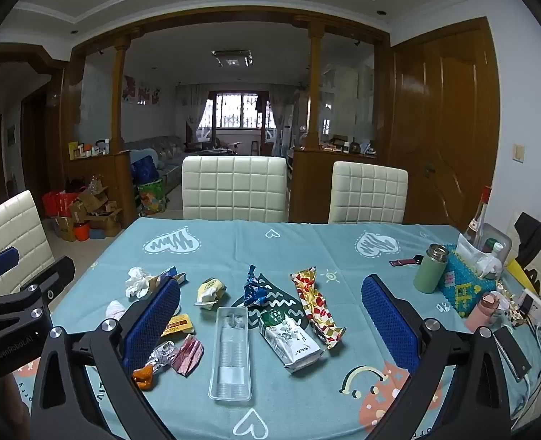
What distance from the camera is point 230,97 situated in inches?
181.68

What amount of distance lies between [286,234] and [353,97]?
8.028 ft

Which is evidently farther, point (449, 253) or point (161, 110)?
point (161, 110)

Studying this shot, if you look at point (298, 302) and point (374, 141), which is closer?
point (298, 302)

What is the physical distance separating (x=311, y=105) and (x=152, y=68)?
145.33 inches

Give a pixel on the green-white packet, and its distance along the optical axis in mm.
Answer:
[293, 342], 285 mm

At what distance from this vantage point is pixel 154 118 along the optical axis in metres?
3.976

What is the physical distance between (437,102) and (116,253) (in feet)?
6.762

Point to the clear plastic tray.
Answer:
(232, 351)

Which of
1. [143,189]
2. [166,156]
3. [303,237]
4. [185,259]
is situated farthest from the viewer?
[166,156]

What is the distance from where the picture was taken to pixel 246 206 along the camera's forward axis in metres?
0.826

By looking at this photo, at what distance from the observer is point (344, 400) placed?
8.54 inches

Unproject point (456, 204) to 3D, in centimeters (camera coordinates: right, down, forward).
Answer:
(125.8, -10.2, 110.7)

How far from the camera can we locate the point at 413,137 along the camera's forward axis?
5.025 ft

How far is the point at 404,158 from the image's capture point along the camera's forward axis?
169.4 cm

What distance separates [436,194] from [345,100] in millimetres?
1649

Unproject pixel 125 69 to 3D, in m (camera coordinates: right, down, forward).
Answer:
(-2.453, -2.524, 2.468)

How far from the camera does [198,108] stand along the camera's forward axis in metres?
4.835

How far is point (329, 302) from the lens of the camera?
1.338 ft
